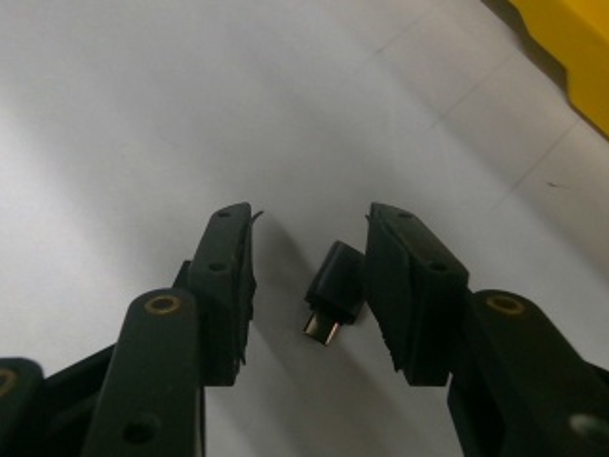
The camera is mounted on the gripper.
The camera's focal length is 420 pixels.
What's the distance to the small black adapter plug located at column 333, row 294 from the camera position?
Around 4.3 in
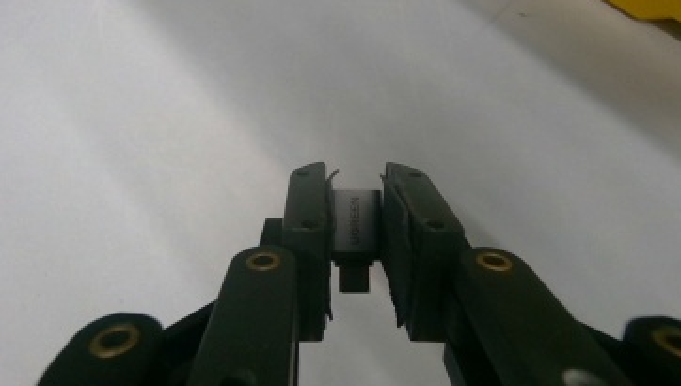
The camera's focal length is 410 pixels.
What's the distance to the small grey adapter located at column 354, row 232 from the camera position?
Around 3.5 in
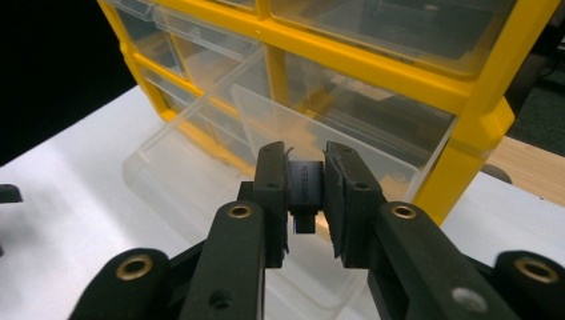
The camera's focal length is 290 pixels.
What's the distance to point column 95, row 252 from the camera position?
Around 12.7 in
